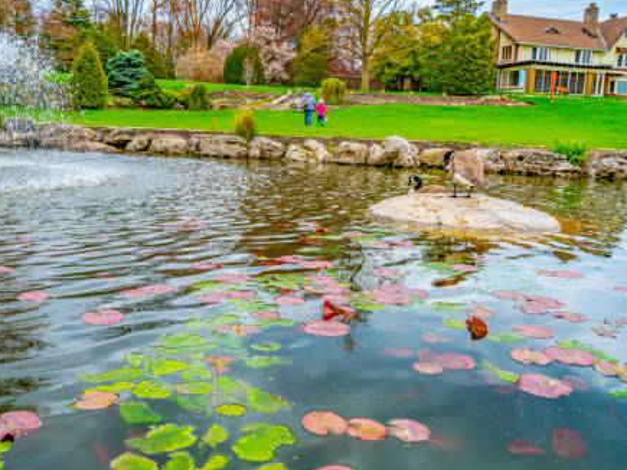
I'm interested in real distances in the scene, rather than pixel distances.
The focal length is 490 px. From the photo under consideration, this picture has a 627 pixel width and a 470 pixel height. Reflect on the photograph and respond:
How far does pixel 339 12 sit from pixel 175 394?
141ft

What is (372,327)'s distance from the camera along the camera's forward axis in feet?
10.1

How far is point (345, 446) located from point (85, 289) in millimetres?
2368

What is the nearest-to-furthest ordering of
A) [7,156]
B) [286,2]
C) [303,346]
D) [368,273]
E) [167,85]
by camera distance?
1. [303,346]
2. [368,273]
3. [7,156]
4. [167,85]
5. [286,2]

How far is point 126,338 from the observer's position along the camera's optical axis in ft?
8.95

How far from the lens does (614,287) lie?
416 cm

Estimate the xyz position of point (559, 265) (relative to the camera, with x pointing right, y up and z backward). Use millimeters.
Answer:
(2241, -281, -4732)

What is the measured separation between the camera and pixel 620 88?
47925 mm

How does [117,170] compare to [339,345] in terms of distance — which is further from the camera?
[117,170]

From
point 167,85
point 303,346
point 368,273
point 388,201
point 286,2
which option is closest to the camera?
point 303,346

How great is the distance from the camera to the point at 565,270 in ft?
15.0

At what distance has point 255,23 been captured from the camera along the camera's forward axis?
164 ft

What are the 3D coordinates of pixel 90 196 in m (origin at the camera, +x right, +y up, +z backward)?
(-3.42, 0.58, -7.28)

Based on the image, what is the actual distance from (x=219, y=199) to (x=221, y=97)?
89.6ft

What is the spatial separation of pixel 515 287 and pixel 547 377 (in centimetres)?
154

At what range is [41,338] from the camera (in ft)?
8.68

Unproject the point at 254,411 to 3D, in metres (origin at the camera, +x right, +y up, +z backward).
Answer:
(-0.26, -0.75, -2.10)

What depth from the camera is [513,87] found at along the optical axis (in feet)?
154

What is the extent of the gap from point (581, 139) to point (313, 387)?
60.2 ft

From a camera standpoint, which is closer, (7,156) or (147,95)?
(7,156)

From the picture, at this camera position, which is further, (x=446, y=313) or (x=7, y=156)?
(x=7, y=156)

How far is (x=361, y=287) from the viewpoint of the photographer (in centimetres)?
383

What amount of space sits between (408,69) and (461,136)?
2650 centimetres
